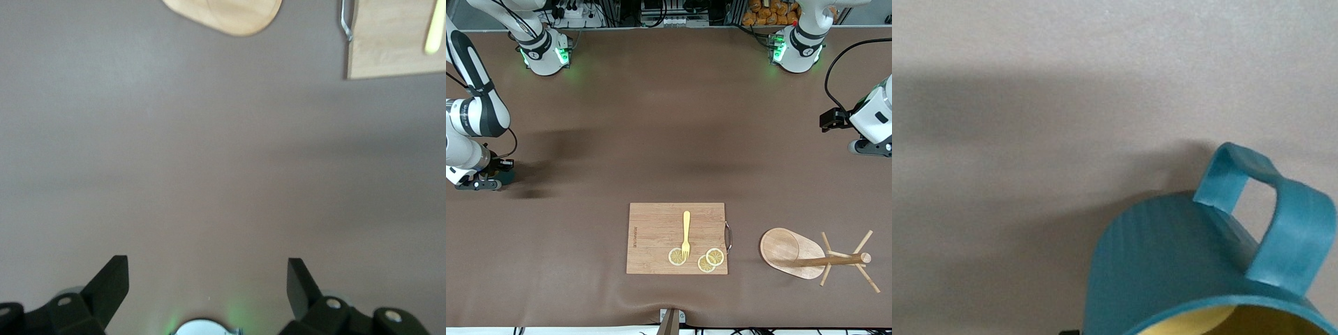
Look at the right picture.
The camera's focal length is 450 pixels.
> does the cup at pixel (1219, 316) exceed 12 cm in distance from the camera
yes
